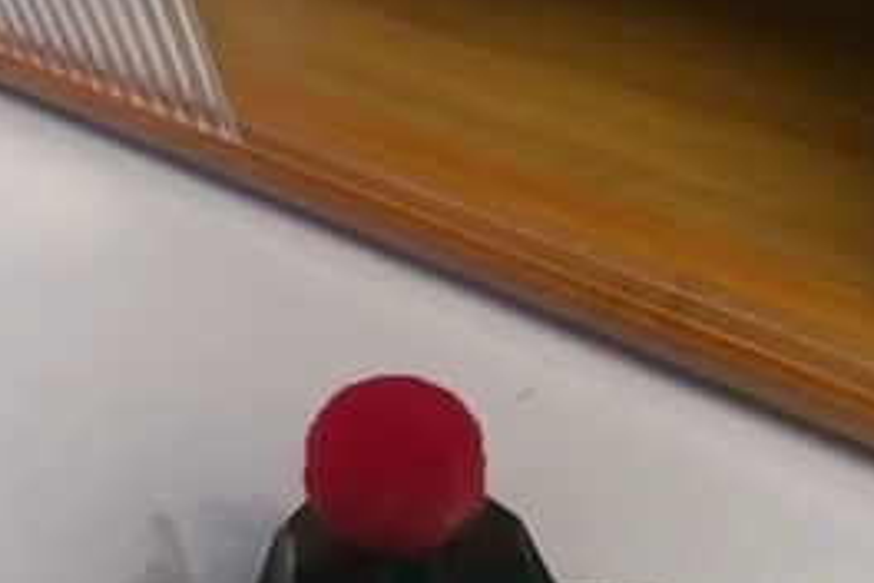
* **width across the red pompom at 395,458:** 1.3 cm
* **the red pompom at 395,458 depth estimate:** 9.3 cm
